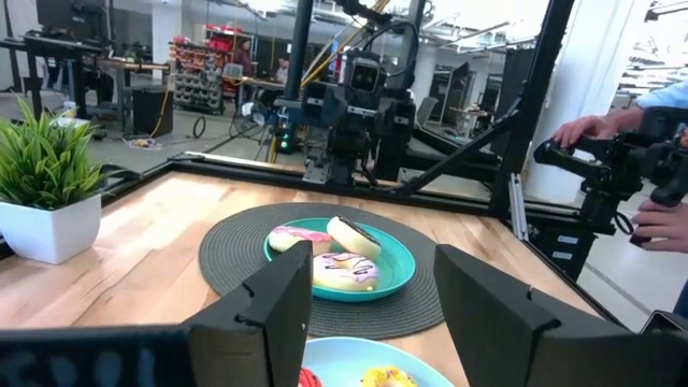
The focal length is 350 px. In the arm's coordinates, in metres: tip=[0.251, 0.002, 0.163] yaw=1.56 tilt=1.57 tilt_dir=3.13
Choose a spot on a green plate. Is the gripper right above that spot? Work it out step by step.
Green plate: at (395, 262)
Where the gripper would land: below the image
Gap right in the image ≈ 0.068 m
Gap up in the image ≈ 0.261 m
Image right, in the arm's axes = (cos(yaw), sin(yaw)) = (cos(1.56), sin(1.56)) = (0.011, 1.000)
Image up, in the arm's axes = (-sin(yaw), cos(yaw)) = (-1.000, 0.011)
Move = gap right · image right + gap up · image up = 0.068 · (0.011, 1.000) + 0.261 · (-1.000, 0.011) = (-0.260, 0.071) m
Goal = tip + move = (0.251, 0.002) + (-0.260, 0.071) = (-0.009, 0.073) m
Distance to move = √((-0.260)² + 0.071²) = 0.270 m
Lined up (within 0.02 m)? 0.270 ≥ 0.02, so no
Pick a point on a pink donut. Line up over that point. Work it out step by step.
Pink donut: at (345, 272)
Where the gripper would land: below the image
Gap right in the image ≈ 0.010 m
Gap up in the image ≈ 0.213 m
Image right, in the arm's axes = (cos(yaw), sin(yaw)) = (cos(1.56), sin(1.56)) = (0.011, 1.000)
Image up, in the arm's axes = (-sin(yaw), cos(yaw)) = (-1.000, 0.011)
Move = gap right · image right + gap up · image up = 0.010 · (0.011, 1.000) + 0.213 · (-1.000, 0.011) = (-0.213, 0.012) m
Goal = tip + move = (0.251, 0.002) + (-0.213, 0.012) = (0.038, 0.014) m
Distance to move = √((-0.213)² + 0.012²) = 0.213 m
Lined up already (within 0.02 m)? 0.213 ≥ 0.02, so no
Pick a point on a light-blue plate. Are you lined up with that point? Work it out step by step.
Light-blue plate: at (340, 358)
Where the gripper would land: below the image
Gap right in the image ≈ 0.009 m
Gap up in the image ≈ 0.116 m
Image right, in the arm's axes = (cos(yaw), sin(yaw)) = (cos(1.56), sin(1.56)) = (0.011, 1.000)
Image up, in the arm's axes = (-sin(yaw), cos(yaw)) = (-1.000, 0.011)
Move = gap right · image right + gap up · image up = 0.009 · (0.011, 1.000) + 0.116 · (-1.000, 0.011) = (-0.116, 0.010) m
Goal = tip + move = (0.251, 0.002) + (-0.116, 0.010) = (0.135, 0.012) m
Distance to move = √((-0.116)² + 0.010²) = 0.116 m
Lined up (within 0.02 m)? 0.116 ≥ 0.02, so no
